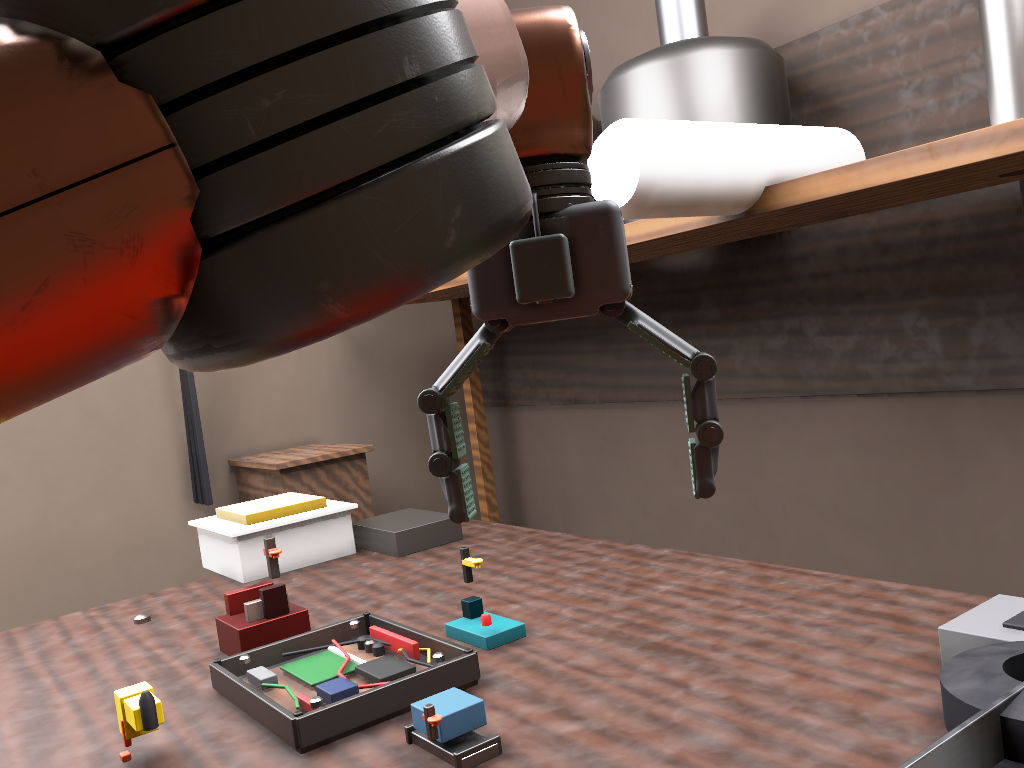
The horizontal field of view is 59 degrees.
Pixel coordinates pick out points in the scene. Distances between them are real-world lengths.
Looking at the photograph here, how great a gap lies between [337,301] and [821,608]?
4.364ft

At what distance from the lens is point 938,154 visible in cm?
149.3

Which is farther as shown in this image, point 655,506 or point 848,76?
point 655,506

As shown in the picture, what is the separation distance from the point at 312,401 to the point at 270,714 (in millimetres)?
2283

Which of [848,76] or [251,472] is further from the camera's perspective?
[251,472]

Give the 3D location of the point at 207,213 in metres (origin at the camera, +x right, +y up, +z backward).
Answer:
(-0.061, 0.034, -0.182)

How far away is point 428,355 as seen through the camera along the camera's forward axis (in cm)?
366.2

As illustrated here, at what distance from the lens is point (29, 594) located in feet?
9.21

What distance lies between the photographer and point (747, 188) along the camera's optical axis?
174.8 centimetres

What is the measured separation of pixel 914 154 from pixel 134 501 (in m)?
2.53

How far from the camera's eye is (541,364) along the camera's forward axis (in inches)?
130.11

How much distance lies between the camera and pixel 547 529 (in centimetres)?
344.7

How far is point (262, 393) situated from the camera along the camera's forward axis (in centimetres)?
325.8

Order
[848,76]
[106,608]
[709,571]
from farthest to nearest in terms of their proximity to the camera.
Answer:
[848,76] → [106,608] → [709,571]

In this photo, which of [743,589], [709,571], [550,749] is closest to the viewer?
[550,749]

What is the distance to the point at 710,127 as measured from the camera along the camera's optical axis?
170.8 centimetres

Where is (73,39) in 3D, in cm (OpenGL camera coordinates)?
(-8.2, 6.5, -17.2)

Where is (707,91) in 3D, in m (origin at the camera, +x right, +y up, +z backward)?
(0.440, 0.659, -2.056)

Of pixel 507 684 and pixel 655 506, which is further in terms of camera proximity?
pixel 655 506

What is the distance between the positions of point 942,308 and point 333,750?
165.8 cm

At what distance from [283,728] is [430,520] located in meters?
1.07

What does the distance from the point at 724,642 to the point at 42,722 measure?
3.255ft

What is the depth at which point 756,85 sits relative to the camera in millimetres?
2079
